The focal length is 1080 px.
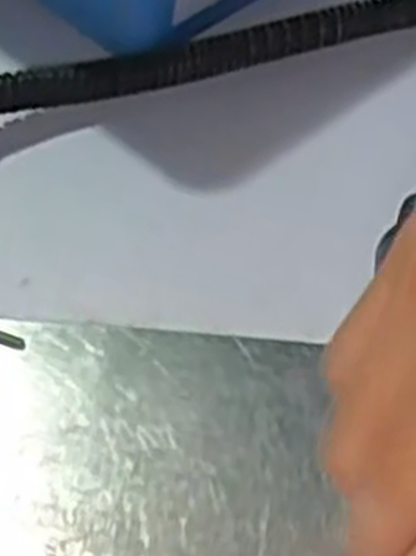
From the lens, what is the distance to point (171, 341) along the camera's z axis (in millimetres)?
283

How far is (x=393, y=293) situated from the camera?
204mm

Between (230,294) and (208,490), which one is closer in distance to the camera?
(208,490)

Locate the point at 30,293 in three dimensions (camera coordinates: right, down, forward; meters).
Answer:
(-0.048, 0.004, 0.293)

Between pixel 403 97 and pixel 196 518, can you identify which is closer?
pixel 196 518

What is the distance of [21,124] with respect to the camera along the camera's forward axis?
0.327 metres

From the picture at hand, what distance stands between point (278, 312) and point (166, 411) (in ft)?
0.148

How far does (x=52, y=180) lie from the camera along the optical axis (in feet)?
1.035

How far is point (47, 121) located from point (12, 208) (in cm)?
3.6

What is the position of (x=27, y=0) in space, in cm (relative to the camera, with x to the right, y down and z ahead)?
(-6.2, -9.4, 35.9)

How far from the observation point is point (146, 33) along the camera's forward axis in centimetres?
33.2

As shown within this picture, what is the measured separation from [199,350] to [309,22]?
12.7cm

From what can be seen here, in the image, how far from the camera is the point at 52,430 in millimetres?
265

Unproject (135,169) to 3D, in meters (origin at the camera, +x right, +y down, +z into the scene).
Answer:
(-0.021, -0.032, 0.320)

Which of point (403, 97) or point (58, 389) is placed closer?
point (58, 389)

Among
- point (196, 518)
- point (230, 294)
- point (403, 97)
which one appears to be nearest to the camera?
point (196, 518)

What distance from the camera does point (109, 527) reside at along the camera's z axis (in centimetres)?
25.1

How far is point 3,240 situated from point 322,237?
9.0cm

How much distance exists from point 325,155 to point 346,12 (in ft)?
0.181

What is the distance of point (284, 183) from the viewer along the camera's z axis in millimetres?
324

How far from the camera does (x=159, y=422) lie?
266mm

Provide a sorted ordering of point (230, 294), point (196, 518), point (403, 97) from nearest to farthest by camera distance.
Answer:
point (196, 518) < point (230, 294) < point (403, 97)
